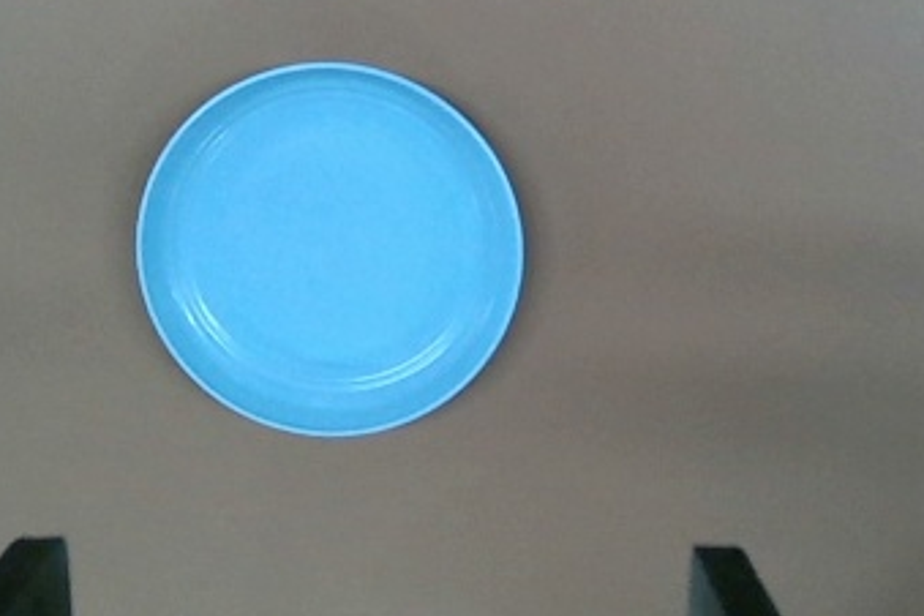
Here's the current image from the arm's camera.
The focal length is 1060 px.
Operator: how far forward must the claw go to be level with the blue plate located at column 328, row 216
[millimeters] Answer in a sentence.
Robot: To be level with the blue plate located at column 328, row 216, the gripper must still advance 395 millimeters.
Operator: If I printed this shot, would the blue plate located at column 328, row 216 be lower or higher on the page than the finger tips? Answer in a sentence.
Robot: The blue plate located at column 328, row 216 is higher in the shot.
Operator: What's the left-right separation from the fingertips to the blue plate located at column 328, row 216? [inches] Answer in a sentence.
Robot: The TCP must translate sideways to align with the blue plate located at column 328, row 216, by 2.1 inches to the left.
